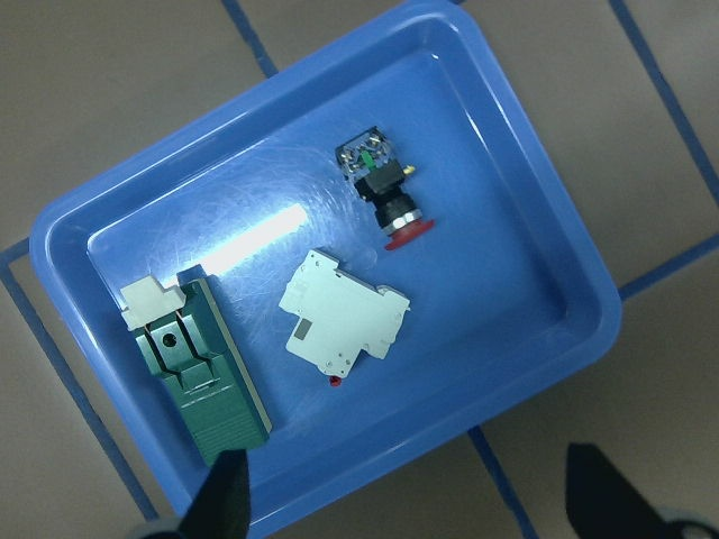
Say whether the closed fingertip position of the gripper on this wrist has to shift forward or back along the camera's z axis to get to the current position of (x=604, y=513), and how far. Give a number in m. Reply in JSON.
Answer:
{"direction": "back", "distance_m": 0.039}

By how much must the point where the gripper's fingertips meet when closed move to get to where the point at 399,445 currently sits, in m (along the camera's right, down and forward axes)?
(0.010, 0.052, 0.164)

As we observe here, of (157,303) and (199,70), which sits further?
(199,70)

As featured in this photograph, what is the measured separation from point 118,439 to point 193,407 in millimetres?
78

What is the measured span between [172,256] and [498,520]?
28.6 centimetres

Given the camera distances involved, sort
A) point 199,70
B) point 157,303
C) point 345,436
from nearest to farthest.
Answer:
point 157,303 < point 199,70 < point 345,436

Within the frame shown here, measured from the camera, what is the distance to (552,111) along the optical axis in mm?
332

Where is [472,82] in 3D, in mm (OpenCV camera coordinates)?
(65, -113, 315)

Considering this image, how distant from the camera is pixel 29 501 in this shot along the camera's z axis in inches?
14.14

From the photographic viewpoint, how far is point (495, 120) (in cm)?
31.2

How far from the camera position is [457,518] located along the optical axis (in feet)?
1.188

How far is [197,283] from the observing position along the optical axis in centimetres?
32.2

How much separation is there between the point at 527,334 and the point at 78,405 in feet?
1.008

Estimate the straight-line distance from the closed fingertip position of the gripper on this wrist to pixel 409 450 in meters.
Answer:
0.174

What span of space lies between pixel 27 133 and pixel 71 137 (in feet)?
0.092

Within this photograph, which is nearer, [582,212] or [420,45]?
[420,45]

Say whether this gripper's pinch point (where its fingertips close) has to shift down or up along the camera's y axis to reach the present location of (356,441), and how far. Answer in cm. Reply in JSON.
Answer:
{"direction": "down", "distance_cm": 5.8}

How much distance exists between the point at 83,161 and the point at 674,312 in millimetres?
399

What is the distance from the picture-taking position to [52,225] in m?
0.301

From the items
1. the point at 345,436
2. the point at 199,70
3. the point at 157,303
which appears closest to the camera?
the point at 157,303

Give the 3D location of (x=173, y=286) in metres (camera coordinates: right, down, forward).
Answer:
(-0.109, 0.011, 0.298)

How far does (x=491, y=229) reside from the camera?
34.0 cm

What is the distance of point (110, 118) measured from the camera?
32.7cm

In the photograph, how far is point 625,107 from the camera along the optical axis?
333mm

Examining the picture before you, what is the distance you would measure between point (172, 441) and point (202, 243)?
12.7 centimetres

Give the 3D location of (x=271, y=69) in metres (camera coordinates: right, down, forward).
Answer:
(-0.058, -0.125, 0.325)
